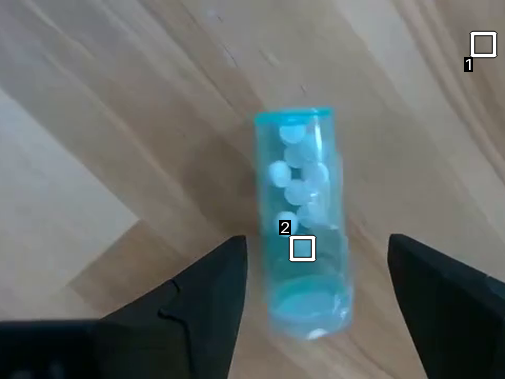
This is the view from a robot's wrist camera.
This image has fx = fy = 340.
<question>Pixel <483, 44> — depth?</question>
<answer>10.8 cm or so.</answer>
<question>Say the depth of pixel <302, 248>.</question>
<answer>About 9.9 cm.</answer>
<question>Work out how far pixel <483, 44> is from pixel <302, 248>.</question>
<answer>Around 9.3 cm, point to point.</answer>
